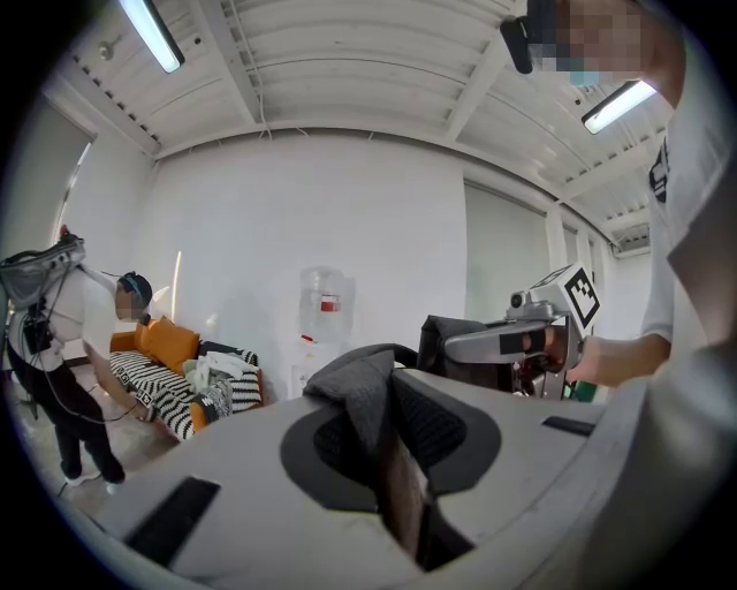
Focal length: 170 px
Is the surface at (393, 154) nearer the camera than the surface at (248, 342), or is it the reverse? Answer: the surface at (248, 342)
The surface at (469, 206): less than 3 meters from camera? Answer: yes
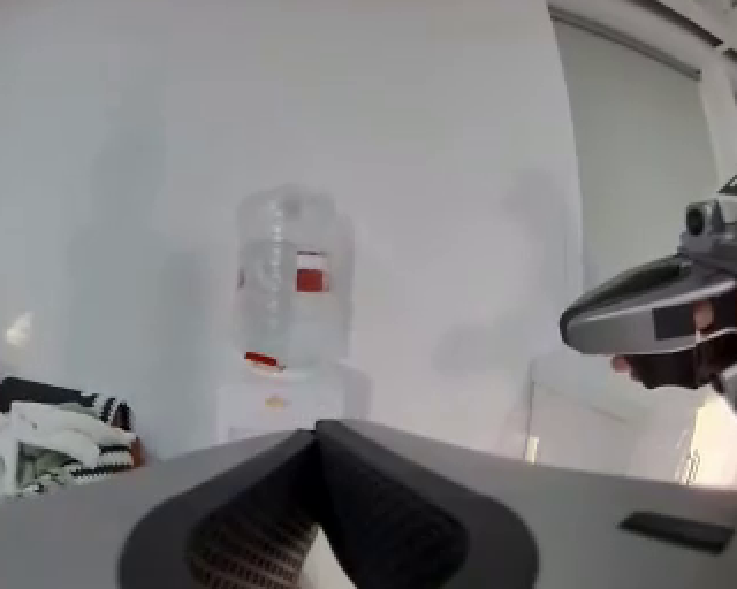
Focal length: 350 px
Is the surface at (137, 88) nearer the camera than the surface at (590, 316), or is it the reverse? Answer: the surface at (590, 316)
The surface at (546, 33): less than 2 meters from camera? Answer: yes
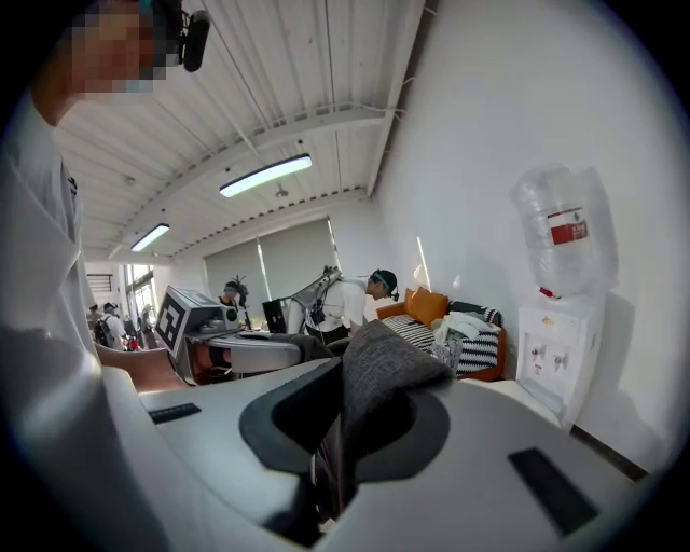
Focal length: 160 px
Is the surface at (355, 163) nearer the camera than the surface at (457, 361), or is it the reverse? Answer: the surface at (457, 361)
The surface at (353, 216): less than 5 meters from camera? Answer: yes
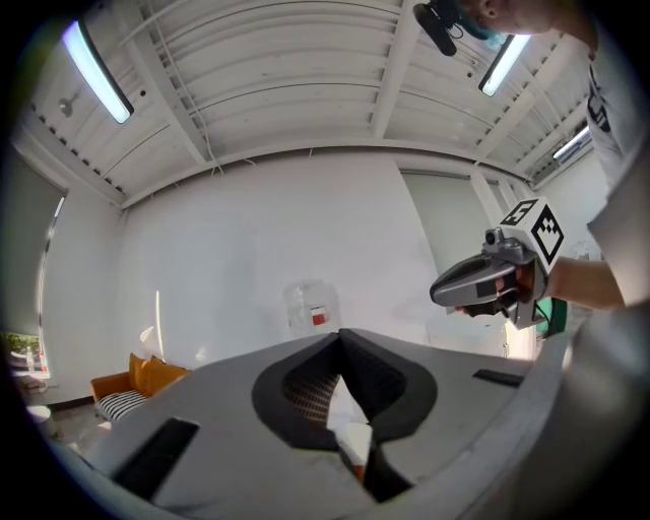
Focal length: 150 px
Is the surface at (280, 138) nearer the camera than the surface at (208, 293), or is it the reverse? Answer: the surface at (208, 293)
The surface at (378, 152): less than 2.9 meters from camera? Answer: yes
